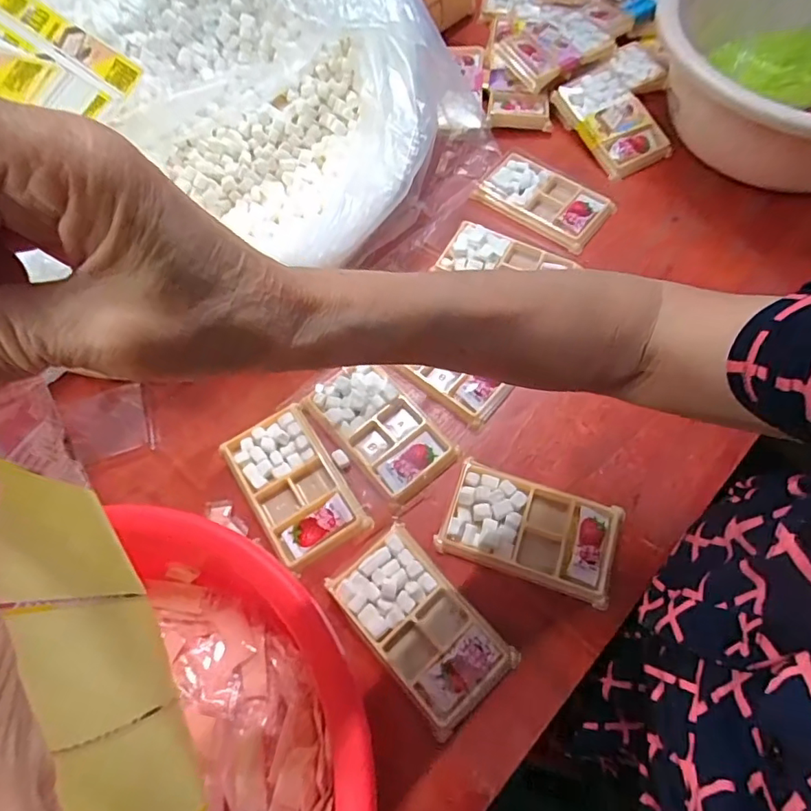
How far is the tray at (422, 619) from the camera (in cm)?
39.5
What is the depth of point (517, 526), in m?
0.41
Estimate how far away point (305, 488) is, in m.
0.44
